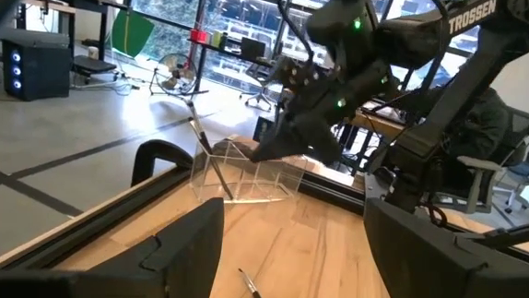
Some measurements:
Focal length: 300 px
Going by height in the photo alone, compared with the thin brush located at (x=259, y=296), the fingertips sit higher.
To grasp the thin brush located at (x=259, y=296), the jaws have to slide left.
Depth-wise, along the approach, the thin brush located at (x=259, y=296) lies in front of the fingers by 147 millimetres.
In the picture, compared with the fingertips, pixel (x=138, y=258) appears lower.
